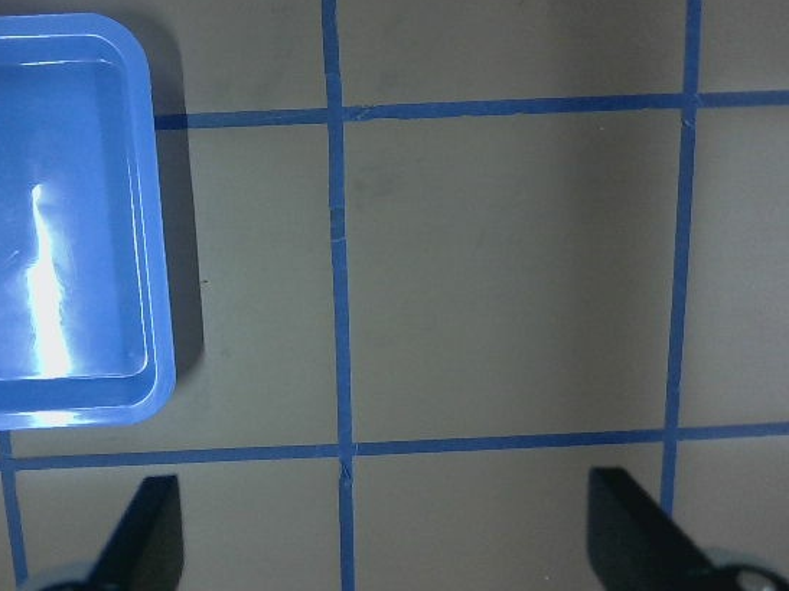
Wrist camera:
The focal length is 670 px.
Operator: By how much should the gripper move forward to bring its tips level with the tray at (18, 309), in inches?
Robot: 12.0
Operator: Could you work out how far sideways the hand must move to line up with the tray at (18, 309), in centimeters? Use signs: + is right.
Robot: -23.0
